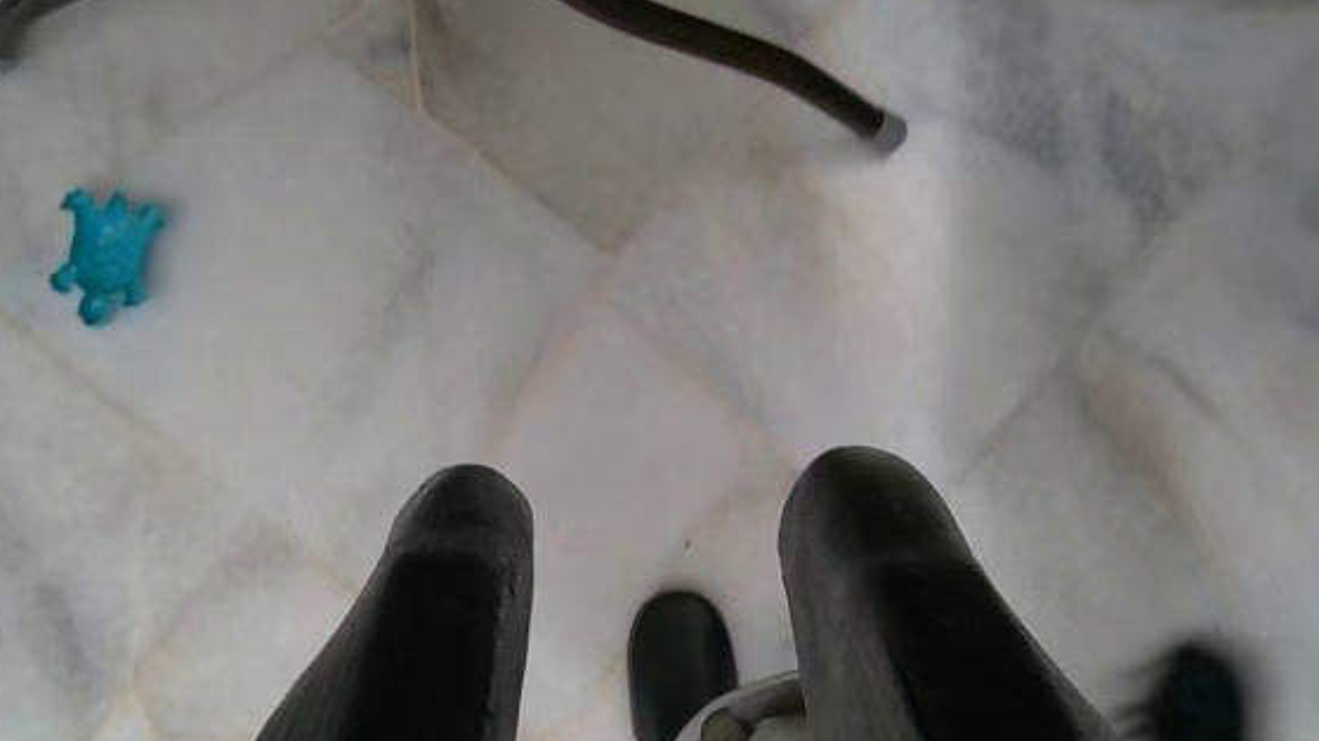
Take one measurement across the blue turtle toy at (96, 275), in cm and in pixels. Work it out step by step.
Actual size: about 9.1 cm
Edges: (84, 323), (121, 189)
Apparent size = sqrt((121 - 84)^2 + (323 - 189)^2) = 139 px
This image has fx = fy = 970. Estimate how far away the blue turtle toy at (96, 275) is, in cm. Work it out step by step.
Depth = focal length * actual size / apparent size = 970 * 9.1 / 139 = 63.5 cm
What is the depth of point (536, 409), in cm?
63.0
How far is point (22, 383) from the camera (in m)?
0.636
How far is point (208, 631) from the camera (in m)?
0.628
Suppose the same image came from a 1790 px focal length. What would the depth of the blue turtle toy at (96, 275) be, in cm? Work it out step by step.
Depth = focal length * actual size / apparent size = 1790 * 9.1 / 139 = 117.2 cm
